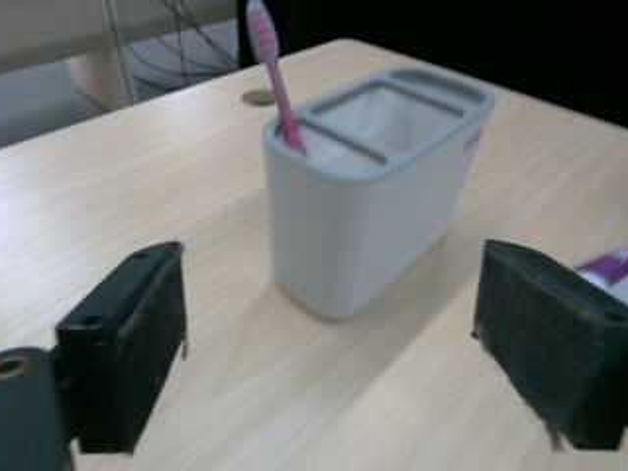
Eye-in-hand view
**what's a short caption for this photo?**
toothbrush in a holder on a table

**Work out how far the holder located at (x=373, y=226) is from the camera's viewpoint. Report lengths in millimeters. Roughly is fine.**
222 mm

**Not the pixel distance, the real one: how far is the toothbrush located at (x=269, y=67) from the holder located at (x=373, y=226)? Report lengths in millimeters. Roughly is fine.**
97 mm

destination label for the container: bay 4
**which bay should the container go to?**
bay 4

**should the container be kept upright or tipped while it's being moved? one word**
upright

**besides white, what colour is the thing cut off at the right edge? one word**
purple

